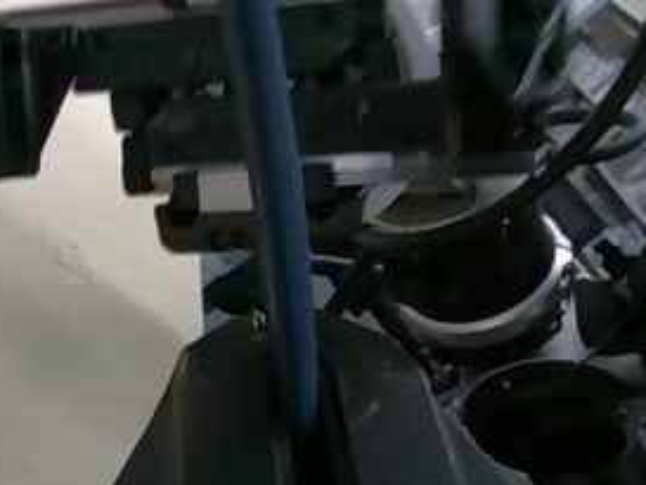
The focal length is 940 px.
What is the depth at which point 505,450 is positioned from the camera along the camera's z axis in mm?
374

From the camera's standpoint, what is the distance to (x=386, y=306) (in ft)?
1.149

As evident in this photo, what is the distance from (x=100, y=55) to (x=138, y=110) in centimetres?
1.2

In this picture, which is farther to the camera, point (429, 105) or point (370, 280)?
point (370, 280)

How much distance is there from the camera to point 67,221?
32.5cm

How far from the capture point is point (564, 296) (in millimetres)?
349

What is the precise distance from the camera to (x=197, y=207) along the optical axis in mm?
175

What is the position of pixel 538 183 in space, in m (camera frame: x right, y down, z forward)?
(0.058, -0.016, 0.265)

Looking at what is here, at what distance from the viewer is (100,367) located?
284 mm

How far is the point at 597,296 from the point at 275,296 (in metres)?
0.303

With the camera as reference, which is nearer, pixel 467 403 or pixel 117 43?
pixel 117 43

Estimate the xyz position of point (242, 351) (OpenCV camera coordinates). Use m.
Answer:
(-0.007, 0.009, 0.080)

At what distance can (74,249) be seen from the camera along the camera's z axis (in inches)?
12.46

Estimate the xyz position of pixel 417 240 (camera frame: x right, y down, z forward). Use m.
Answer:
(0.030, -0.001, 0.316)

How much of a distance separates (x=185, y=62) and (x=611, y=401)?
0.252 meters

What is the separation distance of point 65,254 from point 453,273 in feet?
0.441

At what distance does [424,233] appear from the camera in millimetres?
313

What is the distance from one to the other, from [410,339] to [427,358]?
0.036 feet

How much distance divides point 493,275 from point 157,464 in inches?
10.72

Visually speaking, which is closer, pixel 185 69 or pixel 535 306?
pixel 185 69

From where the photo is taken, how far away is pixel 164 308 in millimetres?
342
